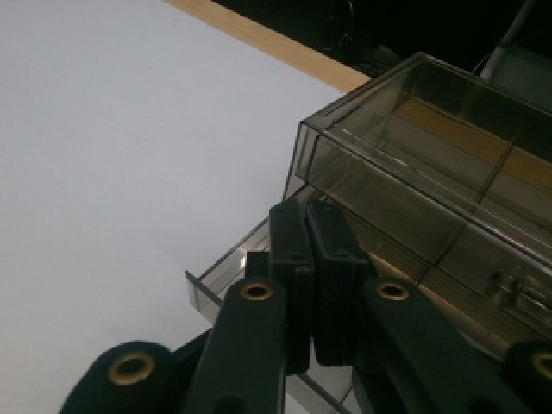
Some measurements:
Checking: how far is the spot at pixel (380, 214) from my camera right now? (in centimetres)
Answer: 17.1
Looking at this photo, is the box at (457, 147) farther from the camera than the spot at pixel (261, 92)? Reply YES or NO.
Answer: NO
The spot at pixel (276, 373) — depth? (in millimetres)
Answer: 52
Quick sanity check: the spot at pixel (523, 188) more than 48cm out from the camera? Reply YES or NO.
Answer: NO
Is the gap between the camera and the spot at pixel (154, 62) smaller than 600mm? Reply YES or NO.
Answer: YES
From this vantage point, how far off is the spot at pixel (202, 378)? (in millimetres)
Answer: 50
